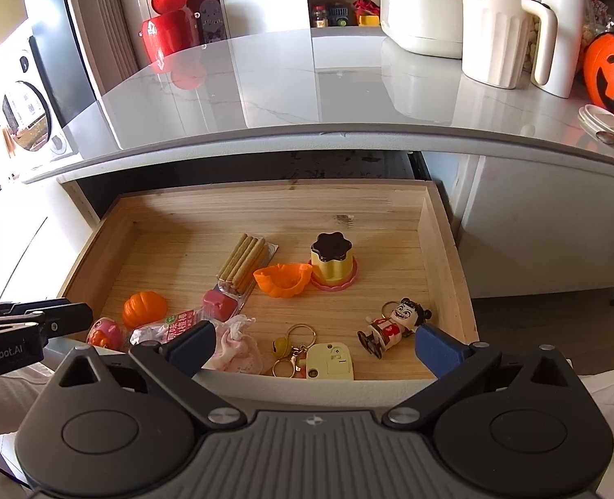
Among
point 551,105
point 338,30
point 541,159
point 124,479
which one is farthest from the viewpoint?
point 338,30

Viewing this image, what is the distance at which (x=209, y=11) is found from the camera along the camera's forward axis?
52.02 inches

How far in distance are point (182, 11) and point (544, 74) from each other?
1.436 m

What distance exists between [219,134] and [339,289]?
7.85 inches

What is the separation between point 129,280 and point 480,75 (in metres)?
0.512

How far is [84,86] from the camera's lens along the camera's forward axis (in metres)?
1.067

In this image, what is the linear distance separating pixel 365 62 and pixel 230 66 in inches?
7.95

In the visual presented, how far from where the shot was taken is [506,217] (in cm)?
26.3

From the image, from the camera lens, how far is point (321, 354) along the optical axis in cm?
25.6

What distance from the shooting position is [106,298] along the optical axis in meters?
0.337

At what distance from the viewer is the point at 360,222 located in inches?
14.79

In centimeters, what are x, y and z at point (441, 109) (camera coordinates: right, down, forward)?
(11.6, -12.2, 22.7)

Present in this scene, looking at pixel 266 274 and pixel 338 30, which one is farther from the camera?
pixel 338 30

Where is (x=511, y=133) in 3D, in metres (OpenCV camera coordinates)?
(0.169, -0.098, 0.198)

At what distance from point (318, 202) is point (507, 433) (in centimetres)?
33.1

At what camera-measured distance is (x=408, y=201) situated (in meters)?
0.343

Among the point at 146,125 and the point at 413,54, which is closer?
the point at 146,125

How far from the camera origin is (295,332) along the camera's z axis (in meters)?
0.301

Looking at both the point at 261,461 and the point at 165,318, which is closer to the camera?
the point at 261,461

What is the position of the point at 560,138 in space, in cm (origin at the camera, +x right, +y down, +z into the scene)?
(23.5, -10.6, 19.6)

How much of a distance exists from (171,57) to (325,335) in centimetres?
72.0

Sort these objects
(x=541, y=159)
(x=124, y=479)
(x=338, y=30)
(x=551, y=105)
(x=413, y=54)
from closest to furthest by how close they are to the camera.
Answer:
1. (x=124, y=479)
2. (x=541, y=159)
3. (x=551, y=105)
4. (x=413, y=54)
5. (x=338, y=30)

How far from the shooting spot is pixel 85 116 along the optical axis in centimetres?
39.3
